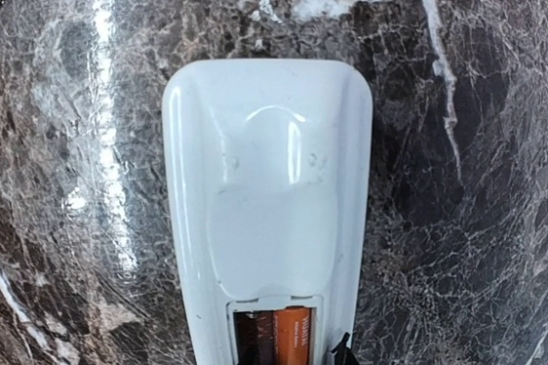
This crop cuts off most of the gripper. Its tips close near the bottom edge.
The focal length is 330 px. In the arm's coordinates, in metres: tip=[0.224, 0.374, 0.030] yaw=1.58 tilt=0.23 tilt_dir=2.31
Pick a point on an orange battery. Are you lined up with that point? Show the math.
Orange battery: at (293, 353)
Where the gripper would land: (297, 361)
Gap right in the picture ~ -0.002 m
Gap up in the picture ~ 0.009 m
Picture right, in the arm's axes = (cos(yaw), sin(yaw)) = (cos(1.58), sin(1.58)) = (-0.009, 1.000)
Picture up, in the arm's axes = (-sin(yaw), cos(yaw)) = (-1.000, -0.009)
Move = gap right * picture right + gap up * picture up = -0.002 * (-0.009, 1.000) + 0.009 * (-1.000, -0.009) = (-0.009, -0.002) m
Target = tip + move = (0.224, 0.374) + (-0.009, -0.002) = (0.215, 0.372) m
Distance to move = sqrt((-0.009)**2 + (-0.002)**2) = 0.009 m
Lined up (within 0.02 m)? 0.009 < 0.02, so yes
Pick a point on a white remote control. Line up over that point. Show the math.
White remote control: at (271, 201)
Where the gripper would land: (297, 361)
Gap right in the picture ~ -0.007 m
Gap up in the picture ~ 0.054 m
Picture right, in the arm's axes = (cos(yaw), sin(yaw)) = (cos(1.58), sin(1.58)) = (-0.009, 1.000)
Picture up, in the arm's axes = (-sin(yaw), cos(yaw)) = (-1.000, -0.009)
Move = gap right * picture right + gap up * picture up = -0.007 * (-0.009, 1.000) + 0.054 * (-1.000, -0.009) = (-0.054, -0.007) m
Target = tip + move = (0.224, 0.374) + (-0.054, -0.007) = (0.170, 0.367) m
Distance to move = sqrt((-0.054)**2 + (-0.007)**2) = 0.054 m
Already lined up (within 0.02 m)? 0.054 >= 0.02, so no
